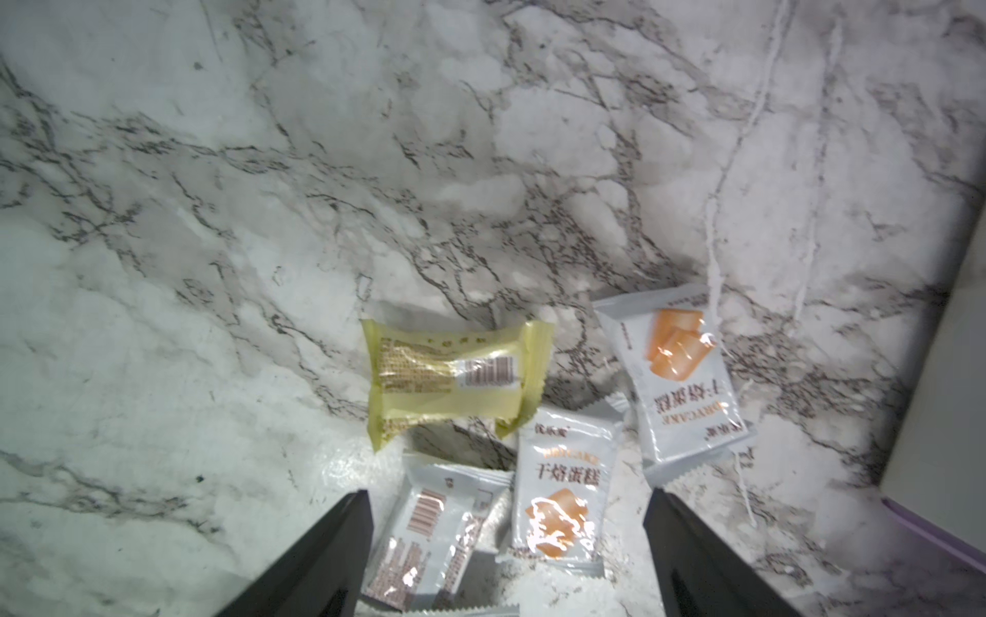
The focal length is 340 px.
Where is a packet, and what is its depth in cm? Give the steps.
Position in the image: (443, 376)
Endpoints: (371, 385), (543, 385)
Size in pixels = 543 - 371 = 172 px
Real size ~ 7.3 cm
Depth = focal length * real size / size in pixels = 340 * 7.3 / 172 = 14.4 cm
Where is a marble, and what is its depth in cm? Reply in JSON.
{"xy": [272, 170], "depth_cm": 14.9}
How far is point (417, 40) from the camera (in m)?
0.149
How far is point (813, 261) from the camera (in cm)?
17.6
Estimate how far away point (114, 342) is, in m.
0.150
